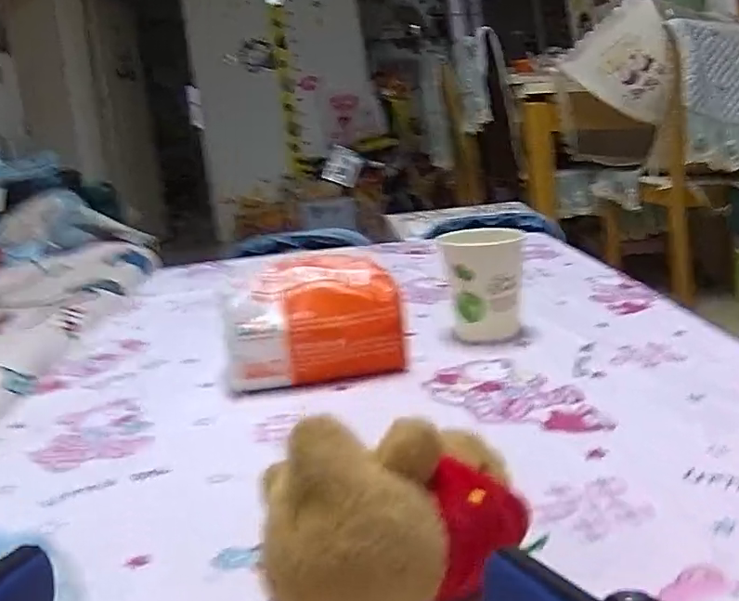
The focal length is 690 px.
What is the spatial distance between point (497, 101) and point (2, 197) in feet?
4.60

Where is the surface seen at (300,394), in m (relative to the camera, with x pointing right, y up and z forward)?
(-0.041, -0.056, 0.411)

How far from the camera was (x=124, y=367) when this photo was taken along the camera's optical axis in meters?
0.50

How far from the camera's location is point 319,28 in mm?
3661

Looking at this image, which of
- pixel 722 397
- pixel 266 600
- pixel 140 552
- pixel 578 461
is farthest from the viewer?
pixel 722 397

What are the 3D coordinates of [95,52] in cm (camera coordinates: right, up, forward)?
(-151.7, 147.7, 361.7)

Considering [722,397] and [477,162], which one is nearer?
[722,397]

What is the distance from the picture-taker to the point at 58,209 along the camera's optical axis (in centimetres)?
159.1

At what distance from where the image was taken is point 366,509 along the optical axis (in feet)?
0.60

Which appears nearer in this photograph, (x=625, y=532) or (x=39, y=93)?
(x=625, y=532)

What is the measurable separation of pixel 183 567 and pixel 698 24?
1713mm

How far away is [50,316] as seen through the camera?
1.04 m

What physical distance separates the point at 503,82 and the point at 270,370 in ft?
5.67

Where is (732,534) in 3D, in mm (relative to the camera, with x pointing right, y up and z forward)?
(143, -83, 230)

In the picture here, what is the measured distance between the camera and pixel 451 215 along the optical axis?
1.05 meters

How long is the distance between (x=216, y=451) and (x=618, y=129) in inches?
68.08

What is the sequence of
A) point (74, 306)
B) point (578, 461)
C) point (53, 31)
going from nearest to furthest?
1. point (578, 461)
2. point (74, 306)
3. point (53, 31)

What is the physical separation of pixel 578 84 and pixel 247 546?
1.70m

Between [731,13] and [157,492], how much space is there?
2.12 meters

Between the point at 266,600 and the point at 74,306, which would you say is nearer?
the point at 266,600

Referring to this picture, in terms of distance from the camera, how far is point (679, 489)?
266 millimetres

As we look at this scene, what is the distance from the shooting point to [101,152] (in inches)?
145.86

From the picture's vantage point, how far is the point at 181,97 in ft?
14.26
